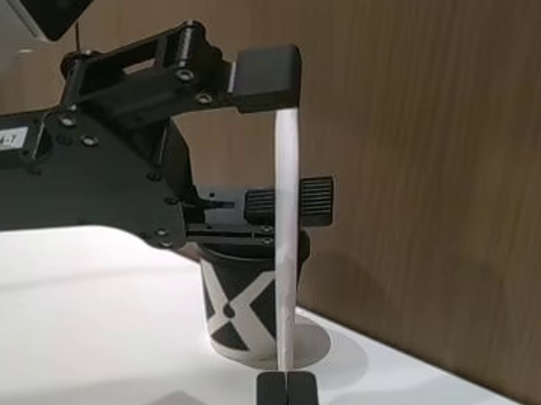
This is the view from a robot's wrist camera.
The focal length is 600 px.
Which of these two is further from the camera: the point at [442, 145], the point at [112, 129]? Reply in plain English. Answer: That's the point at [442, 145].
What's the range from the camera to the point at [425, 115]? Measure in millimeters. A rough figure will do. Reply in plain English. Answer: Close to 445 mm.
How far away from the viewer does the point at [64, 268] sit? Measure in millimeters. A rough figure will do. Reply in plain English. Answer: Maybe 602 mm.
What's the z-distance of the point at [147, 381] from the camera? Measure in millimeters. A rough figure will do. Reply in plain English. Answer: The camera is 431 mm from the point at [147, 381].
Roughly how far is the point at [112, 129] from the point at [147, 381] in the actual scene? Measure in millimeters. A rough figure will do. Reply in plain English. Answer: Approximately 250 mm.
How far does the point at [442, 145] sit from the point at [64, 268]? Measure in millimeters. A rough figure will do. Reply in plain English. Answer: Somewhere around 387 mm.
